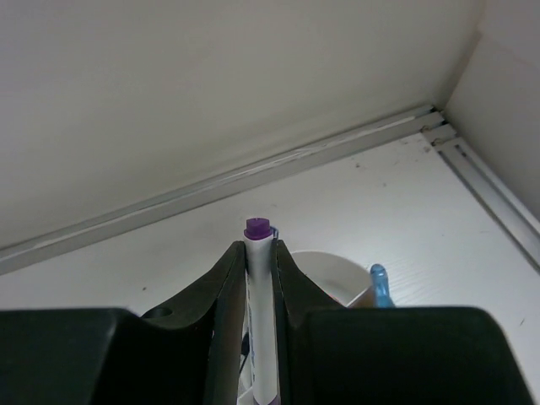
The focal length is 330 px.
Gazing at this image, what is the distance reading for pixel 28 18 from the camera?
0.253m

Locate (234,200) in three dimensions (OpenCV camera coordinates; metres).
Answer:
(-0.050, -0.006, 0.451)

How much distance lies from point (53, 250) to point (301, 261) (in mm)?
342

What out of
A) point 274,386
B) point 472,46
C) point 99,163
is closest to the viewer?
point 274,386

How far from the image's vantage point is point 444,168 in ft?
1.476

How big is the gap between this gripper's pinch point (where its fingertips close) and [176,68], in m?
0.252

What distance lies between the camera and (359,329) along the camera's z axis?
32 millimetres

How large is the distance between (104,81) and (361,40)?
27.9 cm

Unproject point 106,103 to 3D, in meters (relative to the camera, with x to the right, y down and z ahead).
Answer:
(-0.165, -0.102, 0.331)

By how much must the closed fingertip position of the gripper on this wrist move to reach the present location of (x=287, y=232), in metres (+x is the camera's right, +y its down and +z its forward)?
(0.025, 0.015, 0.270)

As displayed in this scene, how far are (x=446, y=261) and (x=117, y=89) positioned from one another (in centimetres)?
39.9

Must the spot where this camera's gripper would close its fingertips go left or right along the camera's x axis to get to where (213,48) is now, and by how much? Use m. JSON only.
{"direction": "left", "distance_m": 0.051}

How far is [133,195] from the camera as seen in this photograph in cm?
45.7

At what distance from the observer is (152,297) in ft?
1.277

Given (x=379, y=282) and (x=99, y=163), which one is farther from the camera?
(x=99, y=163)

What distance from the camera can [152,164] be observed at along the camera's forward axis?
423 mm

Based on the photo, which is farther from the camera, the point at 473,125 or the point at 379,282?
the point at 473,125

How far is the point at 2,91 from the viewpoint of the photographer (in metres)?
0.287

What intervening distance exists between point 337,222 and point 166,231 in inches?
8.72

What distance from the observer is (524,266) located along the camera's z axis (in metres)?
0.371

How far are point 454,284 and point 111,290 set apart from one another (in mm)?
396

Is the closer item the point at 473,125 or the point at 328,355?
the point at 328,355

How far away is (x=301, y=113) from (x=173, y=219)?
0.222 metres

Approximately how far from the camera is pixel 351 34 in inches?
14.46

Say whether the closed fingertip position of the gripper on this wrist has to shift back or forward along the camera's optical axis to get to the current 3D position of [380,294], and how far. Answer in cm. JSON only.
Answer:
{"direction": "forward", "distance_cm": 10.9}

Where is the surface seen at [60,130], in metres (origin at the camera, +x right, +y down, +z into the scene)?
(-0.216, -0.076, 0.337)

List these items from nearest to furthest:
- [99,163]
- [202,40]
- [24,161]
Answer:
[202,40]
[24,161]
[99,163]
